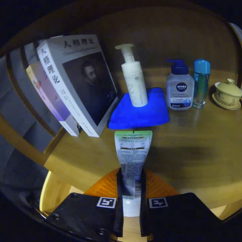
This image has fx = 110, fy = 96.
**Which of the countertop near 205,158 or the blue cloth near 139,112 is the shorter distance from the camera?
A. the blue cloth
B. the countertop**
B

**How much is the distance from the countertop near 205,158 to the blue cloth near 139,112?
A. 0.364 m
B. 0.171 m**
B

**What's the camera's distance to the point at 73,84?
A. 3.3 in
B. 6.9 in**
B

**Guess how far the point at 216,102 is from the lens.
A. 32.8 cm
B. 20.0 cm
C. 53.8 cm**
B

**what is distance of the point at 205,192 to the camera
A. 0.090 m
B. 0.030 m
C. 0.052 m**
A

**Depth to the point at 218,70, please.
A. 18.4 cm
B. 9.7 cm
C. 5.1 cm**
A

